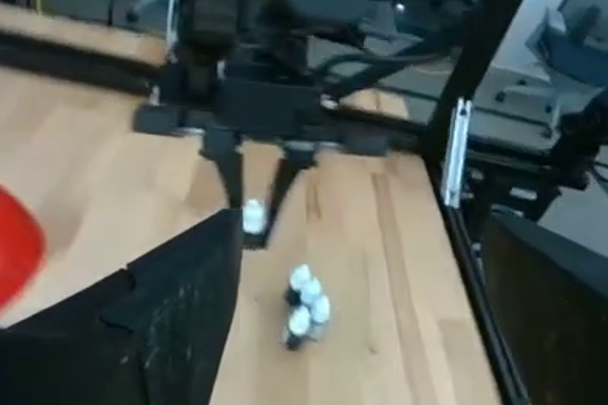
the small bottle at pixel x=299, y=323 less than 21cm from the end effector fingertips no
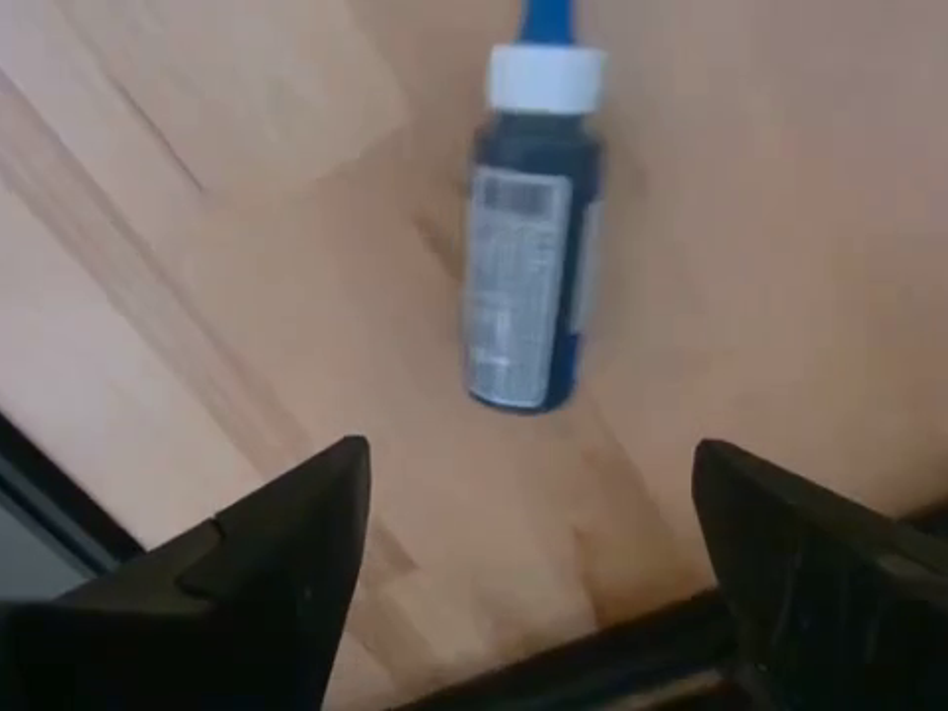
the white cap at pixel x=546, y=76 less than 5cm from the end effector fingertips no
